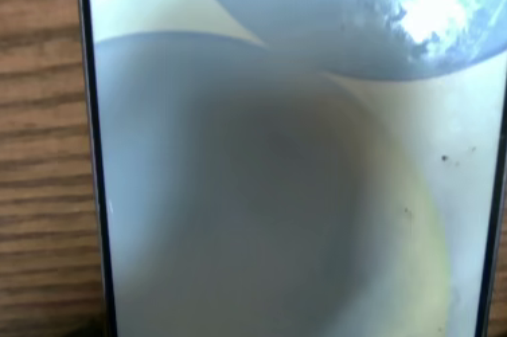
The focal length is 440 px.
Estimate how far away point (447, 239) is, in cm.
8.6
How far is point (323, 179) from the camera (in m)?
0.083
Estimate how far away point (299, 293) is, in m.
0.088
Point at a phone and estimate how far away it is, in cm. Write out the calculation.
Position in the image: (303, 81)
Opposite edges: (97, 197), (502, 197)
Span in pixels = 502 - 97 = 405 px
True span ≈ 7.8 cm
Distance from the camera = focal length · true span / span in pixels = 440 · 7.8 / 405 = 8.5 cm
